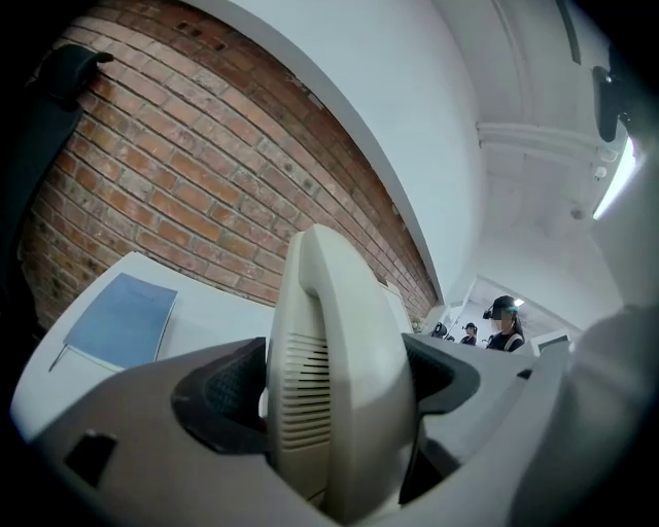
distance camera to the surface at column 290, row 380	8 centimeters.
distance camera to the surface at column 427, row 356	7 centimeters.
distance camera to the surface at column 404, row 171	52 centimeters.
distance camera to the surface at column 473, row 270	195 centimeters.
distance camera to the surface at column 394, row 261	97 centimeters.
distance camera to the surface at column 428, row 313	209 centimeters.
